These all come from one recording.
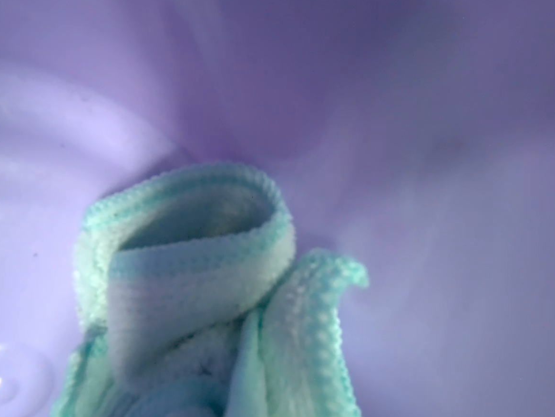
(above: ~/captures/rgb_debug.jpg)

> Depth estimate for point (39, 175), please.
2.5 in
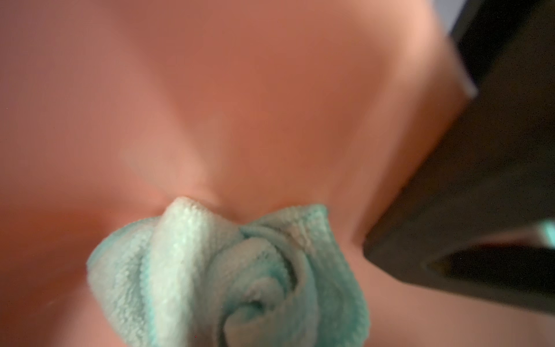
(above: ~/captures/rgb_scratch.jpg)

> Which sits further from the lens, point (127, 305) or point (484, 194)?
point (127, 305)
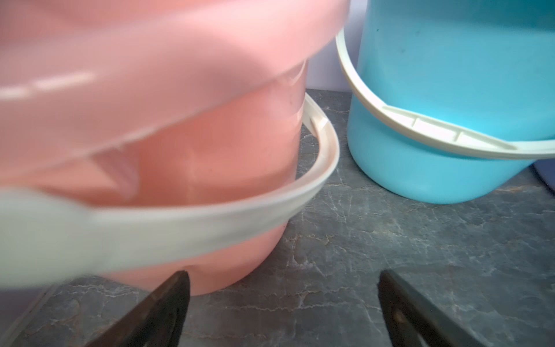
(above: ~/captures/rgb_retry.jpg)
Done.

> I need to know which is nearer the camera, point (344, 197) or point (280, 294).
point (280, 294)
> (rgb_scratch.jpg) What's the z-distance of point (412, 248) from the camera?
2.4 in
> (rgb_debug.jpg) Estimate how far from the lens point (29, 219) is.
2.5 in
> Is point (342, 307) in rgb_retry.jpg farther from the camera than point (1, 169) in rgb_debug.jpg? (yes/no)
yes
